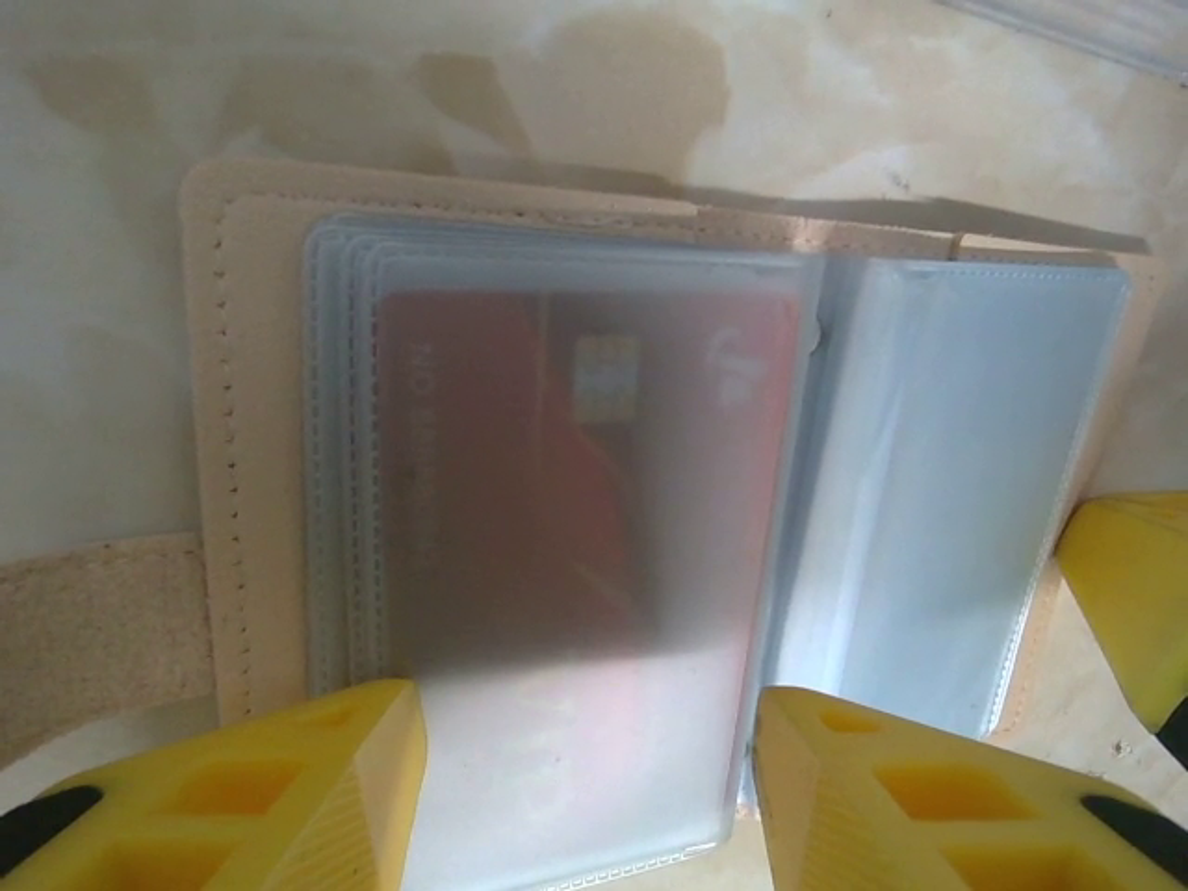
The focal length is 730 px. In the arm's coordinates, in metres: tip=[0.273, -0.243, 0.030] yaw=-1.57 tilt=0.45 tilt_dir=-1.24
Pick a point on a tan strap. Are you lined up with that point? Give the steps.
Tan strap: pixel (104, 630)
Where the gripper would land: (562, 682)
Gap right in the image ≈ -0.053 m
Gap up in the image ≈ 0.015 m
Image right, in the arm's axes = (cos(yaw), sin(yaw)) = (cos(-1.57), sin(-1.57)) = (0.001, -1.000)
Image up, in the arm's axes = (-sin(yaw), cos(yaw)) = (1.000, 0.001)
Move = gap right * image right + gap up * image up = -0.053 * (0.001, -1.000) + 0.015 * (1.000, 0.001) = (0.015, 0.053) m
Goal = tip + move = (0.273, -0.243) + (0.015, 0.053) = (0.288, -0.190) m
Distance to move = sqrt(0.015^2 + 0.053^2) = 0.055 m
Lined up (within 0.02 m)? 0.055 >= 0.02, so no
